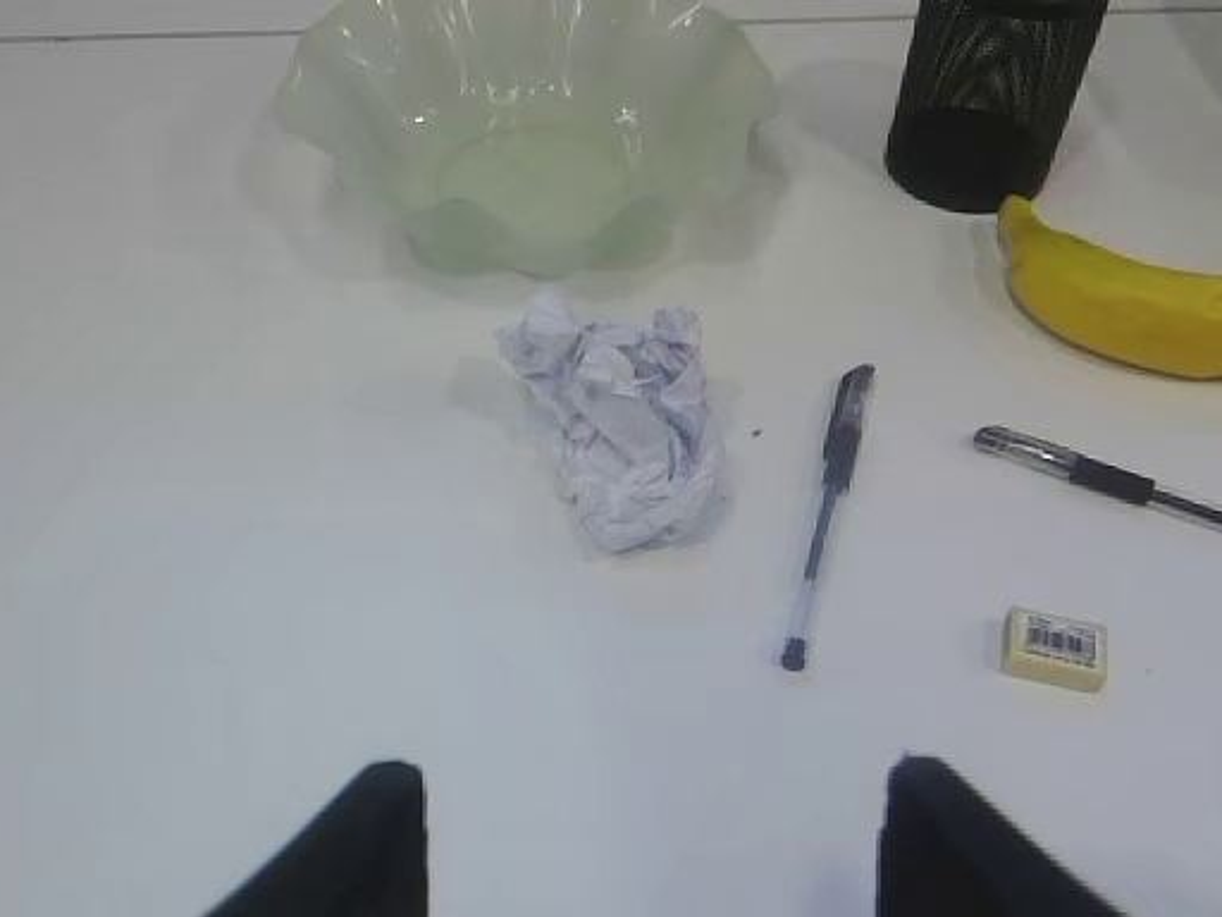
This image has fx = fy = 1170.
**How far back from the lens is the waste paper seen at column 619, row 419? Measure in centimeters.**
42.0 cm

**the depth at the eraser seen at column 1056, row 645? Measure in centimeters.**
39.8 cm

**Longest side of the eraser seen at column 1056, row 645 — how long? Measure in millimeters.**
34 mm

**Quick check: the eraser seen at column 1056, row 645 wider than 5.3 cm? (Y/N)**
N

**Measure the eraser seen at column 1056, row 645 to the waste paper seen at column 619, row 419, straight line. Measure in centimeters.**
16.9 cm

